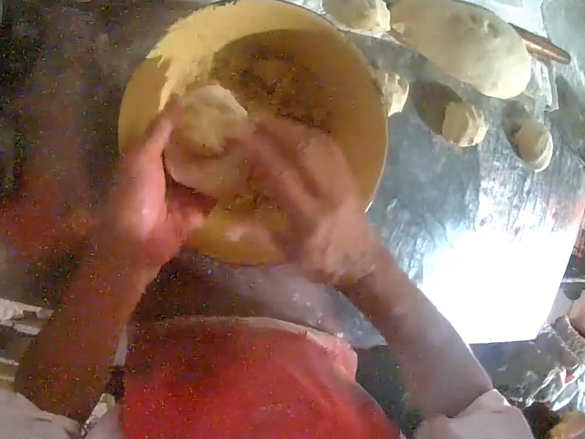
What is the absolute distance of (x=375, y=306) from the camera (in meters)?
0.308

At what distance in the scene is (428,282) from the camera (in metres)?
0.557

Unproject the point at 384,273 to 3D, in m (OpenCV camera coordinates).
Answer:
(0.082, 0.046, 0.308)

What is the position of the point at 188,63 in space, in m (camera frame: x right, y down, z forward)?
(-0.111, -0.174, 0.359)

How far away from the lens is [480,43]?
0.393 meters

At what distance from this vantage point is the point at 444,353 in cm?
31.3

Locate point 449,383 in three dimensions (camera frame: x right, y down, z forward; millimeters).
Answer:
(161, 159, 309)

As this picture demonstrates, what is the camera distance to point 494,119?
19.82 inches

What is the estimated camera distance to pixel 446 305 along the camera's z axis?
58.1cm

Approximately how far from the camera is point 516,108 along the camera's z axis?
50.4 cm

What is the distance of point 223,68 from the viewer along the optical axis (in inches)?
15.26

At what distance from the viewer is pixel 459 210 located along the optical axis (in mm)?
531
